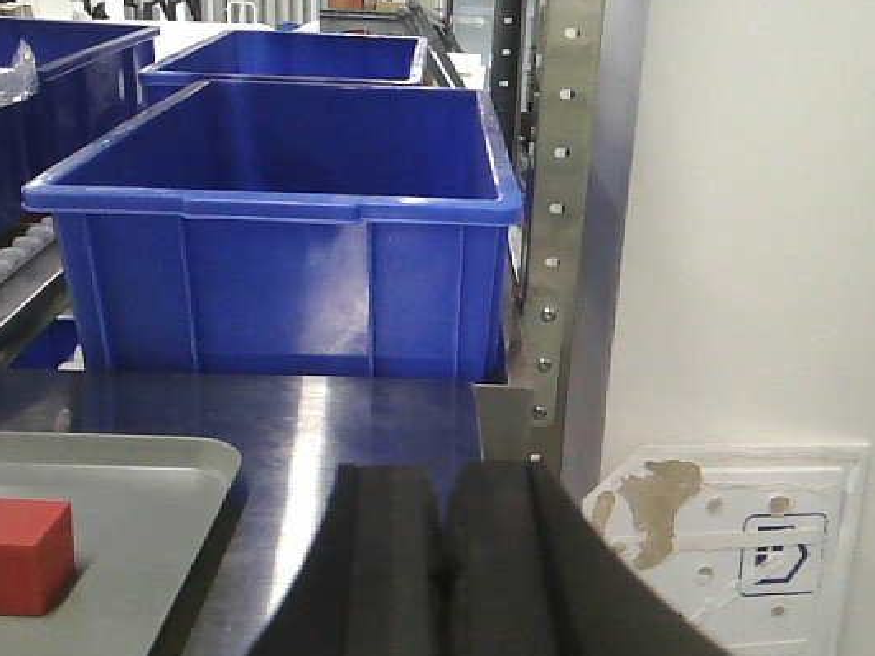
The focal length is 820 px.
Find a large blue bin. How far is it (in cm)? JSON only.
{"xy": [88, 61], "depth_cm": 112.7}
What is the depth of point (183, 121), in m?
0.86
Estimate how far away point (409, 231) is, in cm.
57.4
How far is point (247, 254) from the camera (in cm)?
58.1
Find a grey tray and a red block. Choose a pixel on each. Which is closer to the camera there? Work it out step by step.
Grey tray: at (147, 496), depth ≈ 43.0 cm
Red block: at (15, 548), depth ≈ 33.1 cm
Depths: 33.1 < 43.0
Closer: red block
